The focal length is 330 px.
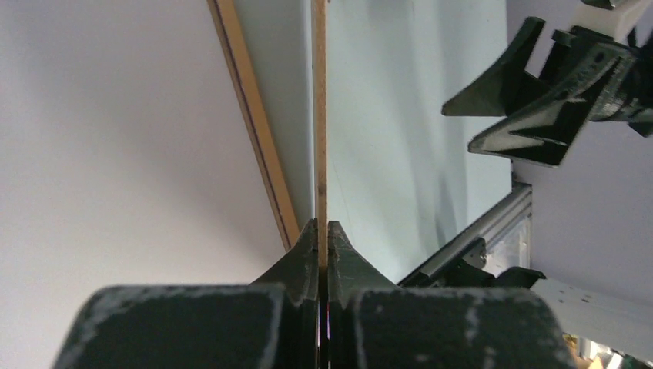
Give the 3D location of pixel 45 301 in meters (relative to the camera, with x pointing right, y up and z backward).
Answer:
(-0.229, -0.095, -0.266)

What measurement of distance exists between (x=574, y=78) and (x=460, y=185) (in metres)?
0.349

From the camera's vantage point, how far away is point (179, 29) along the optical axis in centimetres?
28.6

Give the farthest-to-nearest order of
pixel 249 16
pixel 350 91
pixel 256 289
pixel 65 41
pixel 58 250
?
pixel 350 91 > pixel 249 16 > pixel 58 250 > pixel 65 41 > pixel 256 289

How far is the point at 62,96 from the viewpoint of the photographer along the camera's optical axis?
0.249 meters

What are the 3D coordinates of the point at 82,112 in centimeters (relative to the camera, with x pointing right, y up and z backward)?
(-19.3, 5.7, -25.8)

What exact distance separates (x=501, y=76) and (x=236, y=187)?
0.298 metres

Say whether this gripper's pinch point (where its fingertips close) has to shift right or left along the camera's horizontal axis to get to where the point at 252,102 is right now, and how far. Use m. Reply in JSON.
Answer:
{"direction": "left", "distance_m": 0.073}

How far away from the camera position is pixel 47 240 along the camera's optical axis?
259 millimetres

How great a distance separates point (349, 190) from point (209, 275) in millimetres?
199

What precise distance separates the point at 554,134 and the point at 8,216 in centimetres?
44.0

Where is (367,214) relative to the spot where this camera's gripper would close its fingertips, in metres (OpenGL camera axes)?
(0.056, -0.023, -0.318)

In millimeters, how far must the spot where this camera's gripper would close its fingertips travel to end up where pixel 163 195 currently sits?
216

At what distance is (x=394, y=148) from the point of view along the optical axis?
0.474 meters

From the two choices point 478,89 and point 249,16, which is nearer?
point 249,16

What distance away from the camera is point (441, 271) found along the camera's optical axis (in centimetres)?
58.3

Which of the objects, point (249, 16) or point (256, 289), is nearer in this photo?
point (256, 289)

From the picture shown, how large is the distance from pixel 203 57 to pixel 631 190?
0.766 metres

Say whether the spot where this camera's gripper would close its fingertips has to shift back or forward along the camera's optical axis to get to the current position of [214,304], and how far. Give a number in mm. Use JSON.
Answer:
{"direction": "back", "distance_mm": 116}

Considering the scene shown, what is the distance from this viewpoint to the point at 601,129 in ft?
2.009

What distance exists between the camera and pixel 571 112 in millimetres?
271

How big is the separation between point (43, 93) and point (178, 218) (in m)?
0.141

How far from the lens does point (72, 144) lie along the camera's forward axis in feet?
0.846

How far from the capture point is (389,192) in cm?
48.4

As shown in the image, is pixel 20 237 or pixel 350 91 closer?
pixel 20 237

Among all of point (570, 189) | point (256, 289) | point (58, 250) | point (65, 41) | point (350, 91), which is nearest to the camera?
point (256, 289)

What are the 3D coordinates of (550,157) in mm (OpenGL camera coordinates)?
(195, 24, -290)
